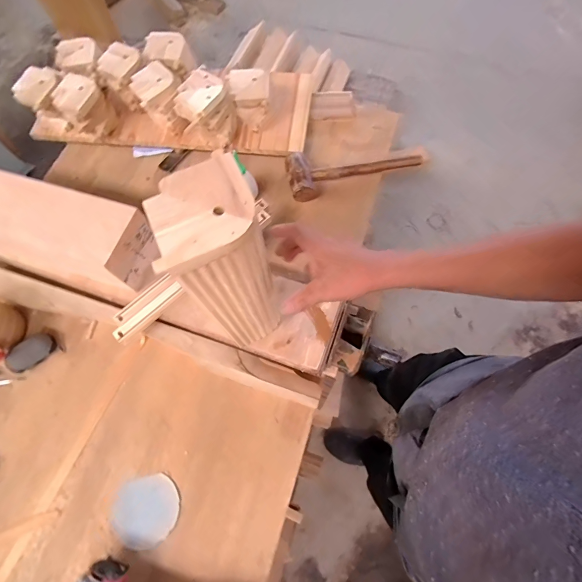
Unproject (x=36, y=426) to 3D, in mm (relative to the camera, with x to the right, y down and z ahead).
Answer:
(-479, 254, 632)

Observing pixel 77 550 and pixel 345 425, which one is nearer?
pixel 77 550

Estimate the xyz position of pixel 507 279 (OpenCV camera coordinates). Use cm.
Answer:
(22.9, -1.2, 35.5)

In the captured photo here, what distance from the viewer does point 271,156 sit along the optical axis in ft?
2.686

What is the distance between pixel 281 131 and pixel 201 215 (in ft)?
2.014

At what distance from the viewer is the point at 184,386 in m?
0.657

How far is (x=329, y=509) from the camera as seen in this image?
1217mm

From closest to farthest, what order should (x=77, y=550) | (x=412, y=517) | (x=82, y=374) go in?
1. (x=412, y=517)
2. (x=77, y=550)
3. (x=82, y=374)

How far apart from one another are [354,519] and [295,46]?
6.486 feet

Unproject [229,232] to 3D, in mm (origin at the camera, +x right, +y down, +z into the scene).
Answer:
(-55, -53, 301)

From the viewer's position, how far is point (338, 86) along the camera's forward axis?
1.718m

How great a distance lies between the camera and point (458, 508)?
0.301 meters

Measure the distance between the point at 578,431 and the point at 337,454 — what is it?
46.50 inches

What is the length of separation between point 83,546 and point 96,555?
0.093 ft

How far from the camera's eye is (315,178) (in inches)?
30.45

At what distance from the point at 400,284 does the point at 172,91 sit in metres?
0.702

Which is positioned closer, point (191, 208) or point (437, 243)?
point (191, 208)

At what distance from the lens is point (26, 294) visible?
0.703 m

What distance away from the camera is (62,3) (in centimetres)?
173.5

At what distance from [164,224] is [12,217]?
1.507ft

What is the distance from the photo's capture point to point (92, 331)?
0.704 m

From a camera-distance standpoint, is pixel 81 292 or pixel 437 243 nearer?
pixel 81 292

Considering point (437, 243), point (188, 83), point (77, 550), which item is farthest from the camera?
point (437, 243)
